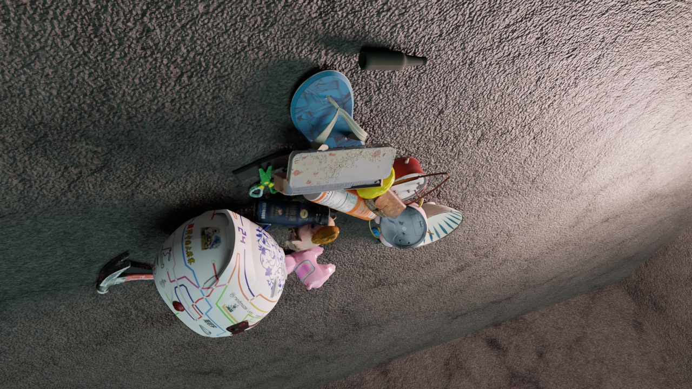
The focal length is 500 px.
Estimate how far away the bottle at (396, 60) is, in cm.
82.4
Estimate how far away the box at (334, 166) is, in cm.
94.5
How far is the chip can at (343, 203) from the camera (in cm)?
110.7
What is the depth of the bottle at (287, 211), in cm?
105.6
